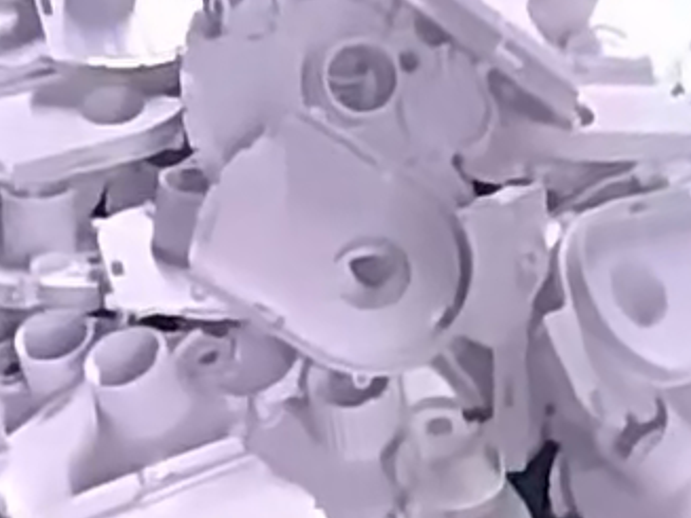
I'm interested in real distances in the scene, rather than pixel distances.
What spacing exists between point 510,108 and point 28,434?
0.660 feet

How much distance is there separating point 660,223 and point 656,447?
81 millimetres

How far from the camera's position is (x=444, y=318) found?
1.417ft

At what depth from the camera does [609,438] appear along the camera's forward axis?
45.2 centimetres

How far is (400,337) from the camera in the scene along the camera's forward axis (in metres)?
0.43

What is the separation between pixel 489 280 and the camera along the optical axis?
1.420 feet

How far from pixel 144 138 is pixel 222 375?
0.10 meters

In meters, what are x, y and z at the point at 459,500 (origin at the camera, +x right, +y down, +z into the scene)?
(0.033, 0.070, 0.418)

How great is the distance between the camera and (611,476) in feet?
1.55

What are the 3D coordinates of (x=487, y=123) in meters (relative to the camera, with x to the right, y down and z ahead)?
(0.049, -0.047, 0.498)

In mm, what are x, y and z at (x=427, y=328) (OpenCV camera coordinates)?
(25, 21, 434)

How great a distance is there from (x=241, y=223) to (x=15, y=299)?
0.10 m

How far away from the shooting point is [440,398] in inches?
17.86

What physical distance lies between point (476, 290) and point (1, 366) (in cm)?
17.5

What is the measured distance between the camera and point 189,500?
41.3 centimetres

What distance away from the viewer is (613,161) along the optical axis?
0.52 m

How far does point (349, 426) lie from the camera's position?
429mm
